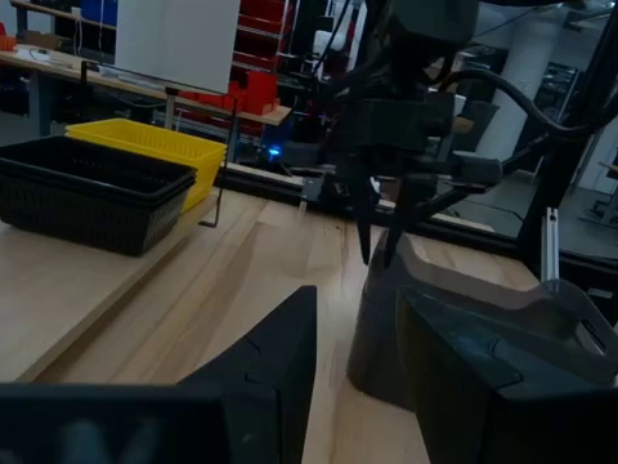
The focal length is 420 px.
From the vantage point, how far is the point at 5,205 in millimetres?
367

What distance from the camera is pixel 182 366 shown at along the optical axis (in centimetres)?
32.7

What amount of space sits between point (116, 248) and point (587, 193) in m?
4.476

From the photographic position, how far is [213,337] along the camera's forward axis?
1.207 feet

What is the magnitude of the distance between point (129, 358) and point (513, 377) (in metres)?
0.319

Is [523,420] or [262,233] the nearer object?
[523,420]

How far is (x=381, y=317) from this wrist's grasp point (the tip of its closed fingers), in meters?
0.223

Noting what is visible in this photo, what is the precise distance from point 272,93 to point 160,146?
77.37 inches

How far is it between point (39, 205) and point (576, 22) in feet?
15.729

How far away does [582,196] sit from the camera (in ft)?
12.514

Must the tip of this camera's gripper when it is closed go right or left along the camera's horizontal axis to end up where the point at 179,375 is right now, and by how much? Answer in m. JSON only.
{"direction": "left", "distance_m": 0.112}

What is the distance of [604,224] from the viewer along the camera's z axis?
11.972 feet

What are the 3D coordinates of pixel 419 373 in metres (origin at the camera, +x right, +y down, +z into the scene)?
(0.024, 0.030, 0.088)

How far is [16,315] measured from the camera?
290 mm

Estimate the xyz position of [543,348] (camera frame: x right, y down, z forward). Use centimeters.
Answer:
(17.1, 8.5, 29.3)

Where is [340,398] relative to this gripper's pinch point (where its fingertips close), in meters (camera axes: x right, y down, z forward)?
(0.011, 0.116, 0.227)

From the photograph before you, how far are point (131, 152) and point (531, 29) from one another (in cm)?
460.9

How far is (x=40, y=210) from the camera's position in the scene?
1.196 feet

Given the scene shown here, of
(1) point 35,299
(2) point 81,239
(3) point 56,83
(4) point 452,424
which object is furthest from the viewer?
(3) point 56,83

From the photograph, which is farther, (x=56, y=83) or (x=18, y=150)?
(x=56, y=83)

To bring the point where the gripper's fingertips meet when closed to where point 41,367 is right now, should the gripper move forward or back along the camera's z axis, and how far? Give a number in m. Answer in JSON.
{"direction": "forward", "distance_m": 0.153}

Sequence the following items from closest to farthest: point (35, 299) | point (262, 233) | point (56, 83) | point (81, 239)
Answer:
point (35, 299), point (81, 239), point (262, 233), point (56, 83)

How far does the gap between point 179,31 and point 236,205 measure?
0.264 meters

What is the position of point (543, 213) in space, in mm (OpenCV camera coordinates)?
(417, -33, 720)

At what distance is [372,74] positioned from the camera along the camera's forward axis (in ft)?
1.039

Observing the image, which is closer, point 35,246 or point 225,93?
point 35,246

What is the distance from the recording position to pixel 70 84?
2.703 m
